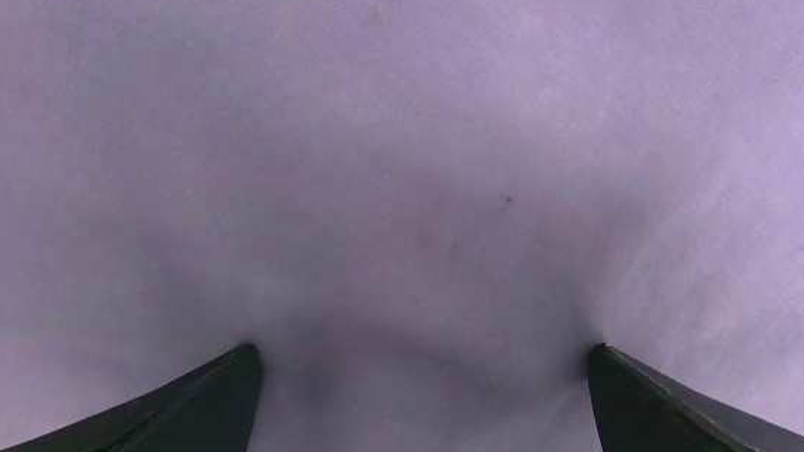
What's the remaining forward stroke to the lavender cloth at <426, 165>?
about 0.9 inches
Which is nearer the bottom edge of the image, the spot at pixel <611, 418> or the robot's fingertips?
the spot at pixel <611, 418>
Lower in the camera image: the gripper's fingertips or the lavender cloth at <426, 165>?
the gripper's fingertips
